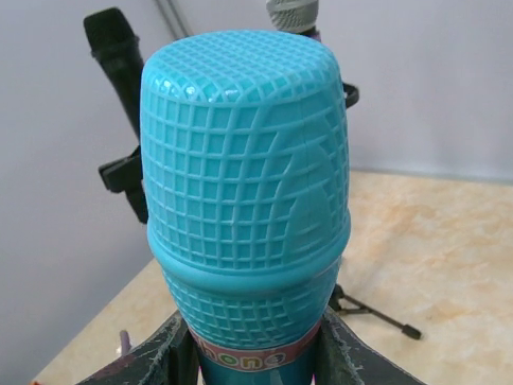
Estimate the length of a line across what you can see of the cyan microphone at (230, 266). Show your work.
Real size ≈ 3.6 cm
Opposite edges: (162, 268), (339, 263)
Size in pixels = √((339 − 162)² + (268 − 263)²) = 177 px
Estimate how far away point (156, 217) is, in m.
0.089
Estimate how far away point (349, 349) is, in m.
0.103
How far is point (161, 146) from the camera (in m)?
0.078
